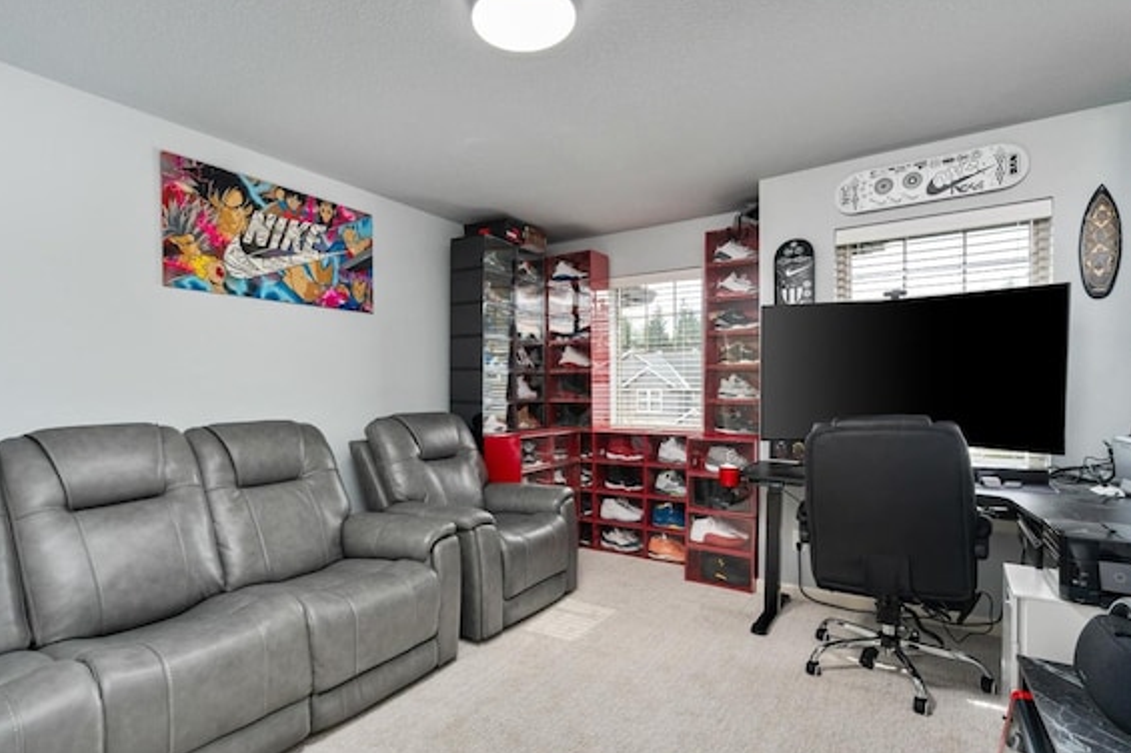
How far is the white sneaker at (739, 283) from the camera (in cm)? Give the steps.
Opposite edges: (715, 282), (757, 284)
Physical span parallel to the image plane ~ 27.5 cm
Apparent span = sqrt((757 - 715)**2 + (284 - 282)**2) = 42 px
Focal length ~ 590 px
Distance = focal length * physical span / apparent span = 590 * 27.5 / 42 = 386.3 cm
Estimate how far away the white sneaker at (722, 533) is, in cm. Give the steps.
Opposite edges: (689, 528), (749, 535)
Physical span parallel to the image plane ~ 38.6 cm
Apparent span = sqrt((749 - 689)**2 + (535 - 528)**2) = 60 px
Distance = focal length * physical span / apparent span = 590 * 38.6 / 60 = 379.6 cm
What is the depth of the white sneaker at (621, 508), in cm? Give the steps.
Opposite edges: (599, 508), (643, 512)
Physical span parallel to the image plane ~ 33.5 cm
Apparent span = sqrt((643 - 599)**2 + (512 - 508)**2) = 44 px
Distance = focal length * physical span / apparent span = 590 * 33.5 / 44 = 449.2 cm
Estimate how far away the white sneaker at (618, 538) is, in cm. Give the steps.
Opposite edges: (601, 537), (641, 543)
Physical span parallel to the image plane ~ 31.3 cm
Apparent span = sqrt((641 - 601)**2 + (543 - 537)**2) = 40 px
Distance = focal length * physical span / apparent span = 590 * 31.3 / 40 = 461.7 cm
